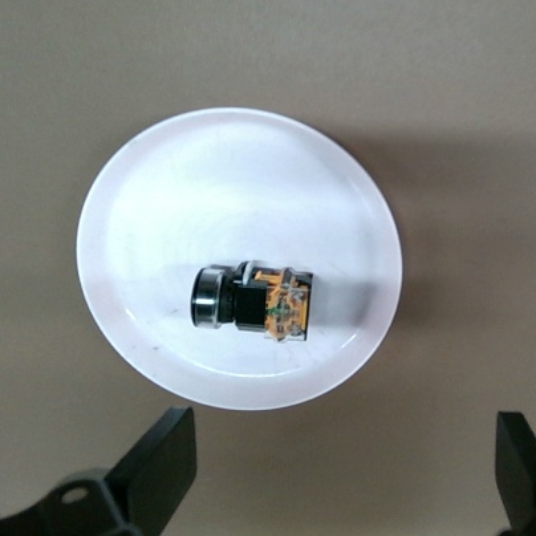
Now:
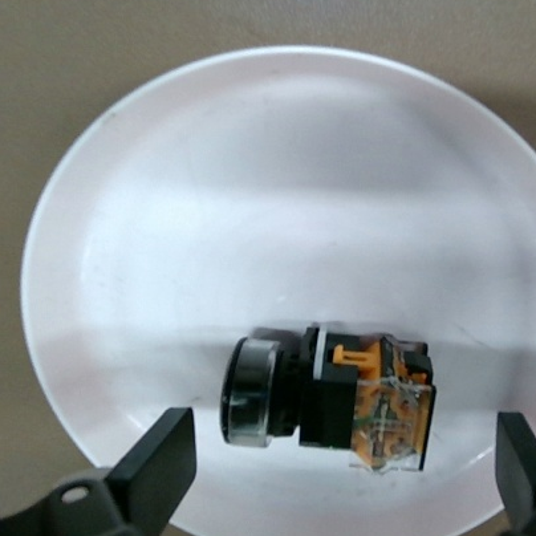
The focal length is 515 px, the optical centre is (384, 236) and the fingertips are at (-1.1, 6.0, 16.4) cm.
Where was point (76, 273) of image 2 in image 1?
[104, 232]
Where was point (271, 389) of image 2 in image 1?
[219, 294]
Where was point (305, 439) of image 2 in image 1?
[239, 322]
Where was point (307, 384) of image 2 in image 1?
[239, 288]
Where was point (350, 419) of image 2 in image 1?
[264, 309]
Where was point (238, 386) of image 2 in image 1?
[200, 292]
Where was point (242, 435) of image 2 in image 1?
[203, 321]
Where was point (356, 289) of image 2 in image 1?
[270, 242]
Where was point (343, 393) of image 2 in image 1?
[259, 293]
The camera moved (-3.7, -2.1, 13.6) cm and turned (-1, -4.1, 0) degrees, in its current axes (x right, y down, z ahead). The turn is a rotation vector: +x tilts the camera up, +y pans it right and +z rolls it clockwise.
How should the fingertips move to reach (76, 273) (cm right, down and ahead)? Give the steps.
Same point in image 1: (104, 232)
Lens distortion: small
Corrected for the turn = (104, 232) rotated by (1, 4.1, 0) degrees = (150, 223)
Shift in x = 150 - 76 = 74 px
Pixels from centre = 150 - 384 = -234 px
Depth = (focal length × move right - pixels from centre × move ahead) / shift = (515 × (-3.7) - (-234) × 13.6) / 74 = (-1905.5 - (-3182.4)) / 74 = 1276.9 / 74 = 17.3 cm
Right of the camera = (x - centre x) × depth / focal length = (76 - 384) × 17.3 / 515 = -10.3 cm
Down from the camera = (y - centre y) × depth / focal length = (273 - 236) × 17.3 / 515 = 1.2 cm
Offset = (right, down, depth) - fingertips = (-10.3, 1.2, 17.3) - (-1.1, 6.0, 16.4) = (-9.2, -4.8, 0.9) cm
Between the fingers? no
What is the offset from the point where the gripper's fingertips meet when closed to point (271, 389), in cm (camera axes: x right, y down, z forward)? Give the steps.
Same point in image 1: (219, 294)
Lens distortion: small
Corrected for the turn = (219, 294) rotated by (1, 4.1, 0) degrees = (259, 284)
Shift in y = 284 - 389 = -105 px
Pixels from centre = 284 - 236 = 48 px
Depth = (focal length × move down - pixels from centre × move ahead) / shift = (515 × (-2.1) - 48 × 13.6) / (-105) = (-1081.5 - 652.8) / (-105) = -1734.3 / (-105) = 16.5 cm
Right of the camera = (x - centre x) × depth / focal length = (271 - 384) × 16.5 / 515 = -3.6 cm
Down from the camera = (y - centre y) × depth / focal length = (389 - 236) × 16.5 / 515 = 4.9 cm
Offset = (right, down, depth) - fingertips = (-3.6, 4.9, 16.5) - (-1.1, 6.0, 16.4) = (-2.5, -1.1, 0.1) cm
Between the fingers? maybe
